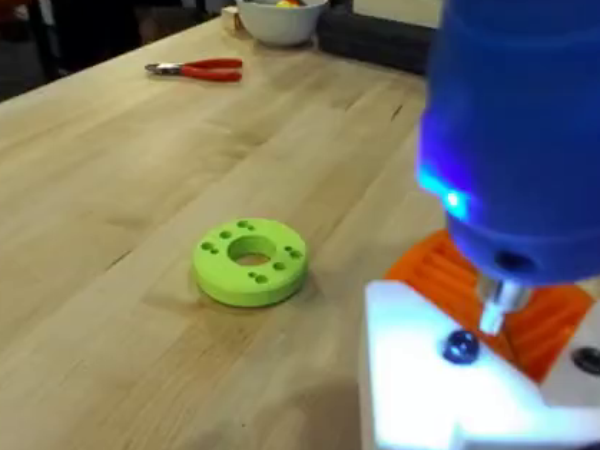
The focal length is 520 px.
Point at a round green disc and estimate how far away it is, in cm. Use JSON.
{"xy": [251, 251], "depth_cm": 41.9}
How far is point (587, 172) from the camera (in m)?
0.07
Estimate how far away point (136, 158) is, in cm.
53.6
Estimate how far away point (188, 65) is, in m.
0.73
